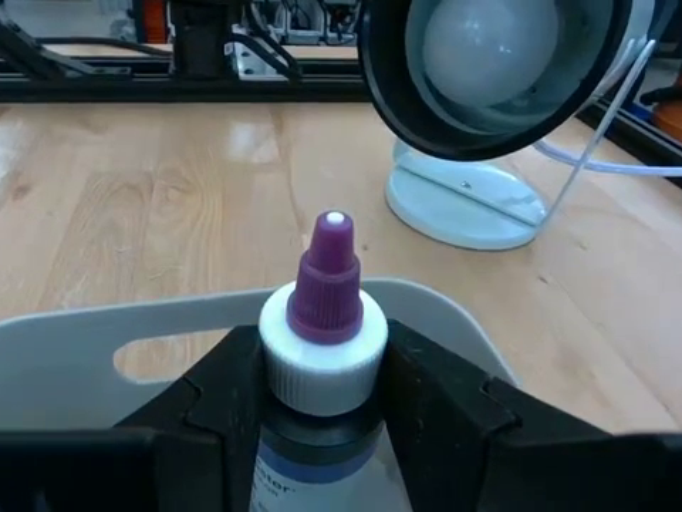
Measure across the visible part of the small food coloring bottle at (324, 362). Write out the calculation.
Actual size ~ 2.2 cm
Opposite edges: (266, 360), (378, 364)
Apparent size = sqrt((378 - 266)**2 + (364 - 360)**2) = 112 px
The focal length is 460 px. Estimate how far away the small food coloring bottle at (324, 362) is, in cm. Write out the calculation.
Depth = focal length * actual size / apparent size = 460 * 2.2 / 112 = 9.0 cm
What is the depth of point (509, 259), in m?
0.28
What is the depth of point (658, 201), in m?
0.33
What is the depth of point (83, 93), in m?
0.42
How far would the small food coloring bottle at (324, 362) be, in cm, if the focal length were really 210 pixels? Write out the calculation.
Depth = focal length * actual size / apparent size = 210 * 2.2 / 112 = 4.1 cm
